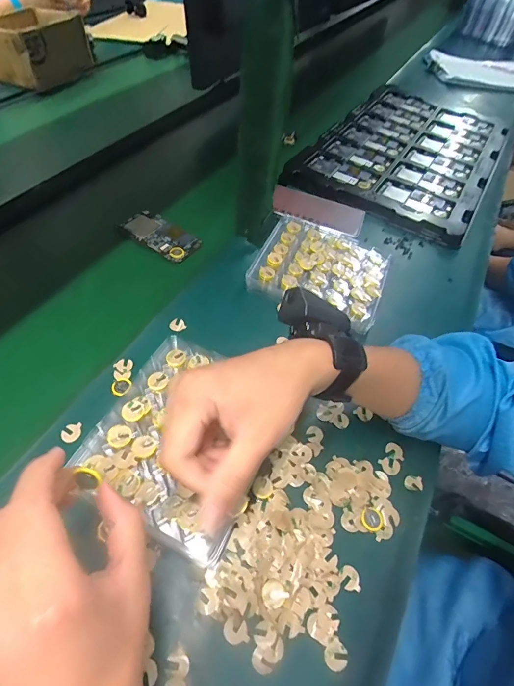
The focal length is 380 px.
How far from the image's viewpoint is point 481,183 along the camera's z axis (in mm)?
747

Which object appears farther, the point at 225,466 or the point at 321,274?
the point at 321,274

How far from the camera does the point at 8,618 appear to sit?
164 mm

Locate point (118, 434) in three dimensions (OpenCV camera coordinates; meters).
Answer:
(-0.122, 0.080, 0.335)

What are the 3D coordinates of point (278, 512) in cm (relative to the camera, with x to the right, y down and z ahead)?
(2.0, 15.5, 34.7)

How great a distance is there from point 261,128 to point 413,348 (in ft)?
1.005

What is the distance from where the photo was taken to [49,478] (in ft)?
0.676

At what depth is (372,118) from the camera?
852 mm

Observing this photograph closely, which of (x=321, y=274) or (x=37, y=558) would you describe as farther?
(x=321, y=274)

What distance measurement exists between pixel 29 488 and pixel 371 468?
0.989 feet

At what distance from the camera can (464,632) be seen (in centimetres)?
39.9

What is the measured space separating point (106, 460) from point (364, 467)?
0.799 feet

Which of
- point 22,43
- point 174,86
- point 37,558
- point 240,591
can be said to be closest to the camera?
point 37,558

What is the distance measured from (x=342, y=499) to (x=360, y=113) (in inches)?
34.49

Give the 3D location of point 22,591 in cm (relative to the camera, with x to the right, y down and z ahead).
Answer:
(-10.3, 10.9, 16.7)

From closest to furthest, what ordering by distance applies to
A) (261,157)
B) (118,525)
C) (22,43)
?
(118,525) < (261,157) < (22,43)

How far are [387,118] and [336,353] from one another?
0.782 m

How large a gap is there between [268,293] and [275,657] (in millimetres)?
369

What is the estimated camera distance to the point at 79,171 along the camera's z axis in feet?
2.918

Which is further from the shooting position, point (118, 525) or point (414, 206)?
point (414, 206)

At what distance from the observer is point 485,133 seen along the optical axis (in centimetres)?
86.0

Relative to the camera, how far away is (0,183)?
0.896 meters

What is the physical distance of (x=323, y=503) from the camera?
356 mm
